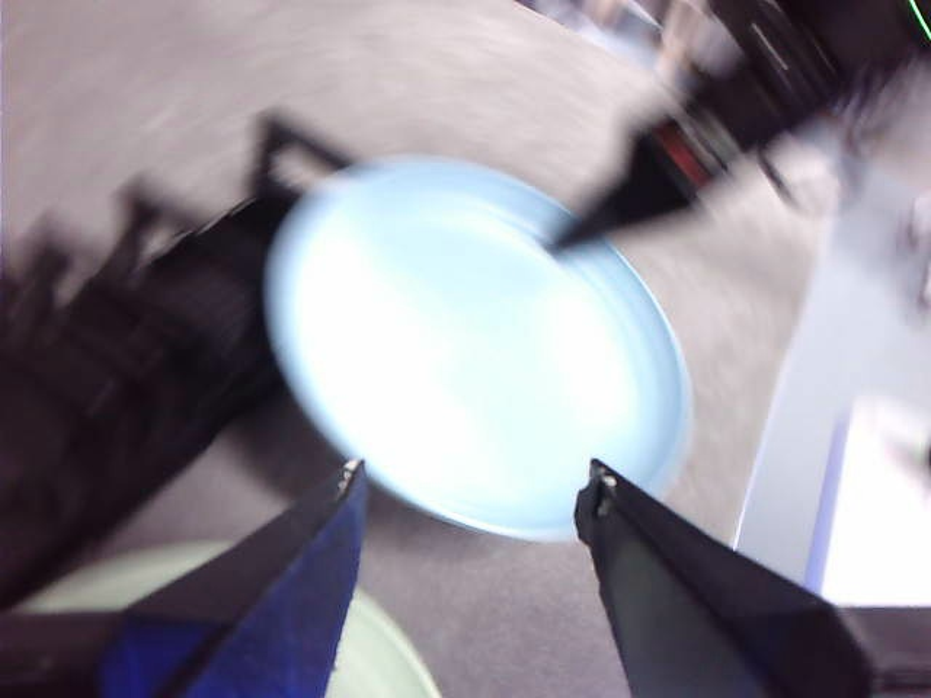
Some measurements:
In a straight line, how far is the blue plate at (472, 342) from the fingertips?
(a) 0.474 m (b) 0.222 m
b
side-to-side offset of the rack at (131, 364) from fingertips
(a) left 0.146 m (b) right 0.146 m
a
I'd like the distance from the camera to the rack at (131, 364).
(a) 0.281 m (b) 0.537 m
a
